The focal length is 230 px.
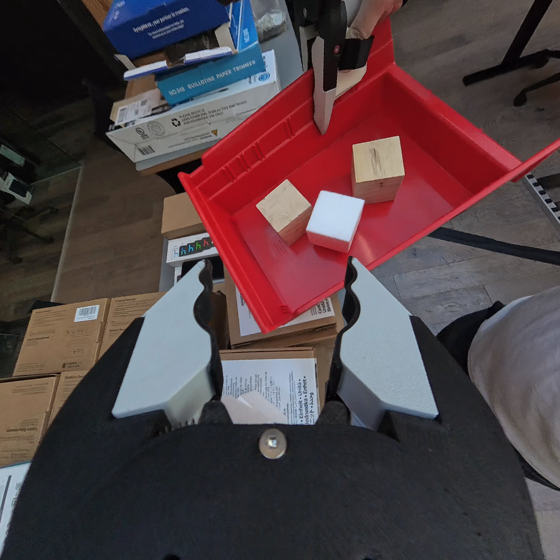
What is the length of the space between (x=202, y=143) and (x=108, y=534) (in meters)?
1.089

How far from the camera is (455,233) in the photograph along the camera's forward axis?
1.477 meters

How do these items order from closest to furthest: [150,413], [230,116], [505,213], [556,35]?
[150,413], [230,116], [505,213], [556,35]

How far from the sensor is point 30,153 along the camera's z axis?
2.836 m

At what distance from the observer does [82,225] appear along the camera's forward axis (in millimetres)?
2335

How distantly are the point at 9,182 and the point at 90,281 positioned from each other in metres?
1.725

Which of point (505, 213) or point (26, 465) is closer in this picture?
point (26, 465)

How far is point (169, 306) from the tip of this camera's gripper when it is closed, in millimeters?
77

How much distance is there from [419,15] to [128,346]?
3.546 meters

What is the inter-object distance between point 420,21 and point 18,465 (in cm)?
358.2

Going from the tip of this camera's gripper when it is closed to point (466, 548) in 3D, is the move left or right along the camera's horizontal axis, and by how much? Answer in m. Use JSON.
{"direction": "right", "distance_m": 0.030}

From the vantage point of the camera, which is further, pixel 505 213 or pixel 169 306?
pixel 505 213

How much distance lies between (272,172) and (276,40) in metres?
1.148

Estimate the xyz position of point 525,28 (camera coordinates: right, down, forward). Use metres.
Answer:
(1.613, -1.656, 1.544)

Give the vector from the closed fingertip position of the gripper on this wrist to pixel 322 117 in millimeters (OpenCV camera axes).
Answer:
(51, -181, 131)

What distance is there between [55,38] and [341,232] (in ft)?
14.077

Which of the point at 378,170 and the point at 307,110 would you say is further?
the point at 307,110

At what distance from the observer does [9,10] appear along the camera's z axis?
2.385 metres

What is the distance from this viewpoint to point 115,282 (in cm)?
198.8

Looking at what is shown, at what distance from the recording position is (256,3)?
1.052 meters

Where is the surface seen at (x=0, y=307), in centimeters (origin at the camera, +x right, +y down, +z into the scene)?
(-264.3, 26.1, 222.4)

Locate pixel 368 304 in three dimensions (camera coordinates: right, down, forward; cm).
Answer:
(3.6, 1.0, 9.4)

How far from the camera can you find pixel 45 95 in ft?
10.586

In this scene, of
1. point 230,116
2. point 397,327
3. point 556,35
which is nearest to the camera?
point 397,327

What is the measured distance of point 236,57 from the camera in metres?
0.719

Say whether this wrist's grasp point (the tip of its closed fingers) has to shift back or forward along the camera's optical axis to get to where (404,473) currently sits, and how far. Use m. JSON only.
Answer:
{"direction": "back", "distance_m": 0.107}

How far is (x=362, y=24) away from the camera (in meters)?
0.214
